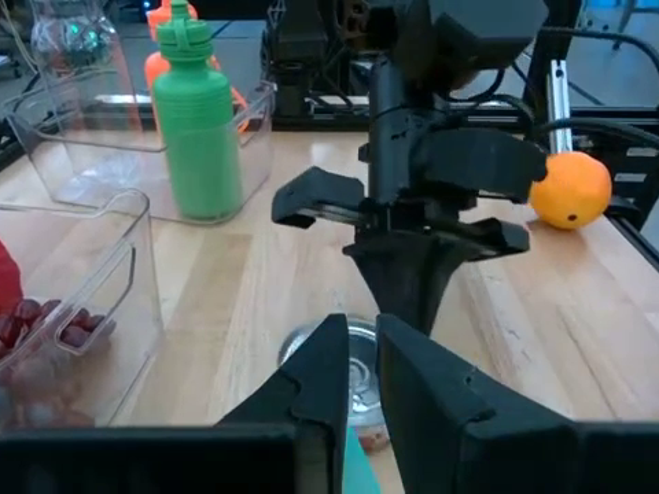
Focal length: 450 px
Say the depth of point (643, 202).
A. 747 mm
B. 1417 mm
A. 747 mm
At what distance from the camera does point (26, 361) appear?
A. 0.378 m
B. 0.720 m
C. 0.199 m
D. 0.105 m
C. 0.199 m
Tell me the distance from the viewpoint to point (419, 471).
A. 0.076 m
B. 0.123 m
A. 0.076 m
